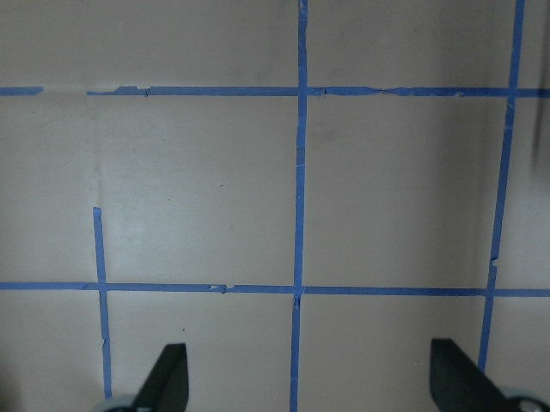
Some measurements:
**How far back from the lens is the spot at column 97, row 130? Reply in plain English.**
I'd say 47.0 cm.

**How far back from the lens is the spot at column 243, row 311? Reply in plain English.**
I'd say 50.6 cm.

**How far back from the lens is the spot at column 158, row 53? Reply in plain English.**
I'd say 45.4 cm.

**How far back from the lens is the spot at column 240, row 190? Reply in plain English.**
I'd say 47.9 cm.

**How far back from the lens is the spot at column 336, row 57? Reply in plain English.**
I'd say 45.1 cm.

**How far back from the lens is the spot at column 379, row 292? Reply in plain English.**
I'd say 49.9 cm.

